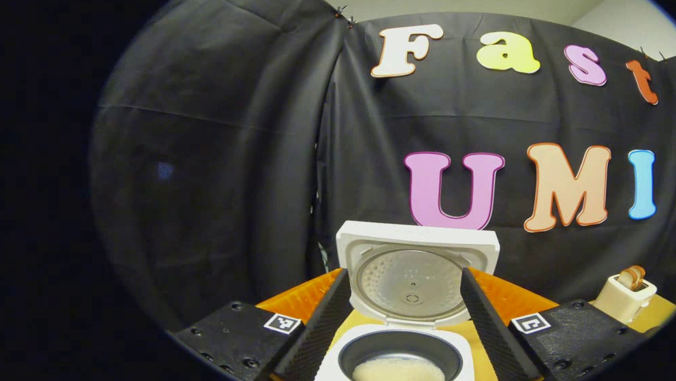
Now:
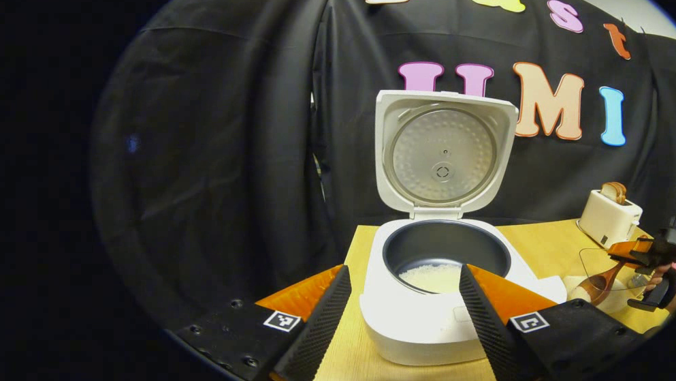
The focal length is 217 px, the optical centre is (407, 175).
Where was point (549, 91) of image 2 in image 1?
[570, 174]
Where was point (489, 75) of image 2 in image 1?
[499, 165]
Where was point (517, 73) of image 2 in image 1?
[531, 160]
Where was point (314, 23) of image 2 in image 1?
[317, 103]
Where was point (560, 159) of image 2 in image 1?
[581, 245]
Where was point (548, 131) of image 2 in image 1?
[567, 221]
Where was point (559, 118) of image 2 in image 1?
[581, 203]
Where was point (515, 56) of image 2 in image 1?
[530, 135]
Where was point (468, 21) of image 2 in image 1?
[476, 95]
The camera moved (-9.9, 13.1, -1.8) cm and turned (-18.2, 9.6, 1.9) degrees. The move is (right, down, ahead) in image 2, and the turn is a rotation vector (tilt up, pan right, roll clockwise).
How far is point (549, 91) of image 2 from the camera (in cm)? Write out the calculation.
Same point in image 1: (570, 174)
Lens distortion: too large to triangulate
Depth by eye ≈ 57.6 cm
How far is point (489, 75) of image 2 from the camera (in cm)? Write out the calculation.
Same point in image 1: (499, 165)
Lens distortion: too large to triangulate
Depth by eye ≈ 59.3 cm
